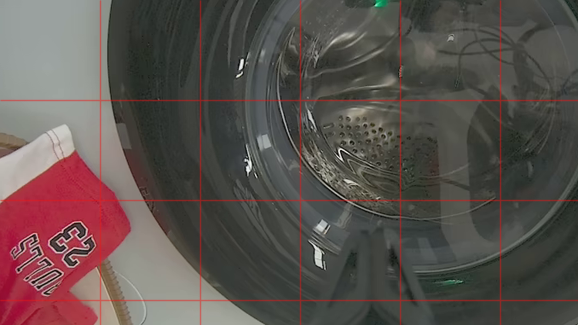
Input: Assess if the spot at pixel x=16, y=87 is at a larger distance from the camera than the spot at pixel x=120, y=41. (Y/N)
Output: Y
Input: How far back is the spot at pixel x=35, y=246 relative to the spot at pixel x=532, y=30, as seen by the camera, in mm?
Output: It's 96mm farther away.
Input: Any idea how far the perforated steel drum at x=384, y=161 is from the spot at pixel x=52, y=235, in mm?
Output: About 283mm.
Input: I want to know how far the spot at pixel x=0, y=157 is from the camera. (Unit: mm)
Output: 365mm.
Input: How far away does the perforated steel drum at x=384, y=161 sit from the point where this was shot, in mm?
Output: It's roughly 383mm from the lens.
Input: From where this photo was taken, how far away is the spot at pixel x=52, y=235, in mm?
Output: Somewhere near 382mm.
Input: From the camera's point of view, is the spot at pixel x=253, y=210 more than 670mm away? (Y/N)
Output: N
